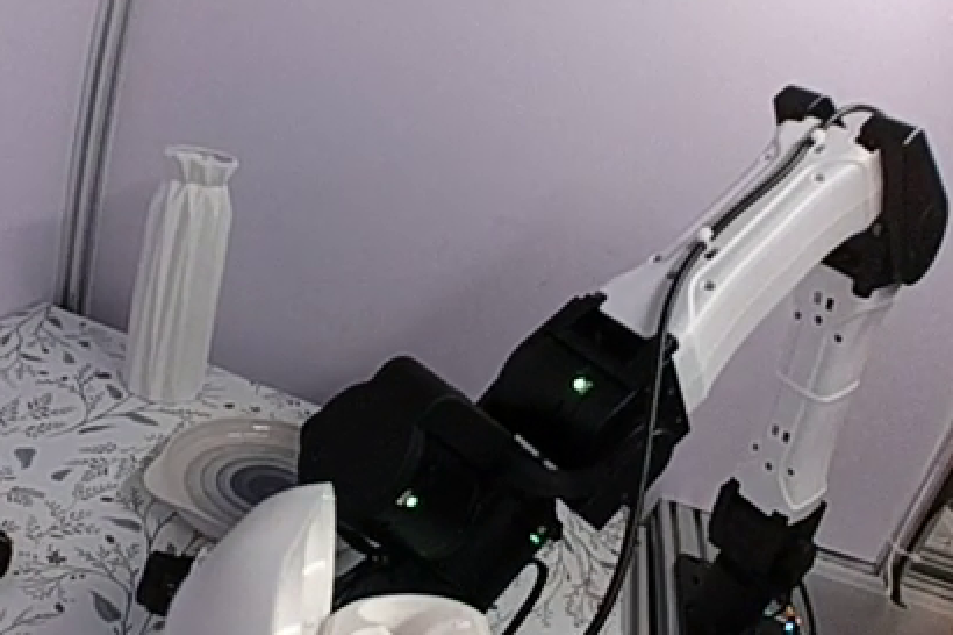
Horizontal centring requires the white vase to move toward the right.
Vertical direction of the white vase from the round white plate located at (219, 466) in the frame: up
